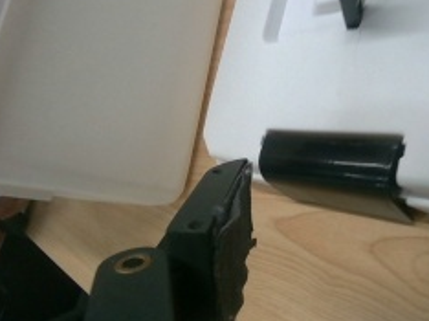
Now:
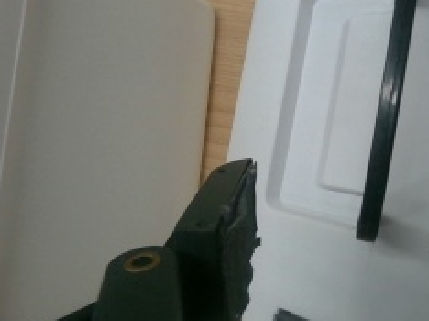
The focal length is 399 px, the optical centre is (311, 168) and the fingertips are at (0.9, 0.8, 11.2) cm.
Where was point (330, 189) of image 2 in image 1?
[323, 13]
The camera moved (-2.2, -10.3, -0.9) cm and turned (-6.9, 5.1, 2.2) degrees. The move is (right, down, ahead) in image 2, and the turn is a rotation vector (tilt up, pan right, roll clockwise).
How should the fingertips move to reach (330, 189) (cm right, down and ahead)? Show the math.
Match in image 1: (323, 13)
Lens distortion: small
Corrected for the turn = (323, 13) rotated by (6.9, -5.1, -2.2) degrees = (280, -45)
Shift in y = -45 - 189 = -234 px
Pixels from centre = -45 - 168 = -213 px
Depth = (focal length * move down - pixels from centre * move ahead) / shift = (399 * (-10.3) - (-213) * (-0.9)) / (-234) = (-4109.7 - 191.7) / (-234) = -4301.4 / (-234) = 18.4 cm
Right of the camera = (x - centre x) * depth / focal length = (330 - 311) * 18.4 / 399 = 0.9 cm
Down from the camera = (y - centre y) * depth / focal length = (189 - 168) * 18.4 / 399 = 1.0 cm
Offset = (right, down, depth) - fingertips = (0.9, 1.0, 18.4) - (0.9, 0.8, 11.2) = (0.0, 0.2, 7.2) cm
Would the fingertips close on that exact spot? no
